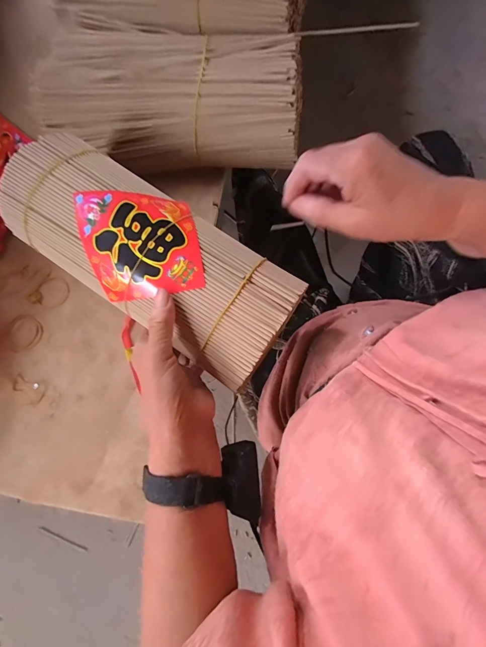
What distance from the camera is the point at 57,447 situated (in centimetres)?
39.2

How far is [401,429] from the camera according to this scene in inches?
8.61

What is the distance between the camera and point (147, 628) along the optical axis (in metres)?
0.258

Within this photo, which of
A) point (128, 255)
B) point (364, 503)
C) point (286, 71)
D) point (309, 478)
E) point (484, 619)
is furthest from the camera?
point (286, 71)

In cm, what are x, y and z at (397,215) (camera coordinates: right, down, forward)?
(12.1, -8.4, 25.3)

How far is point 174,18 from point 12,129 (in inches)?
11.29

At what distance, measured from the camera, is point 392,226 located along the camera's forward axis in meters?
0.261

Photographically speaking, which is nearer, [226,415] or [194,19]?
[194,19]

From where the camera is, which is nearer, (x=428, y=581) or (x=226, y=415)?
(x=428, y=581)

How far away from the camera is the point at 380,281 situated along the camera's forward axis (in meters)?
0.565

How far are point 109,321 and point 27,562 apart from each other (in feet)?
2.411

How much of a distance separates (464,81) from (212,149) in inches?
46.13

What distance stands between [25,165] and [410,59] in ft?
4.158

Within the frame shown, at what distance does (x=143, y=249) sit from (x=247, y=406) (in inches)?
15.00

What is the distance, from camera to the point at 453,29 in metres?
1.057

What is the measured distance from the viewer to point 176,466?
27.3cm

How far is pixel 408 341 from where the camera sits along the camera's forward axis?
279mm

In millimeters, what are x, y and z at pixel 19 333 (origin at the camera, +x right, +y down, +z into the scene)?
(-292, 14, 424)

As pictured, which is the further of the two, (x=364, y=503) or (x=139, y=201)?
(x=139, y=201)

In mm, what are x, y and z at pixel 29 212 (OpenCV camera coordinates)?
(-216, -112, 328)

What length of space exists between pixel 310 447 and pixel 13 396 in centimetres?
37.7

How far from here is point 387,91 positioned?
105.0cm

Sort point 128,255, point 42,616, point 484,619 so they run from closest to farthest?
point 484,619 < point 128,255 < point 42,616
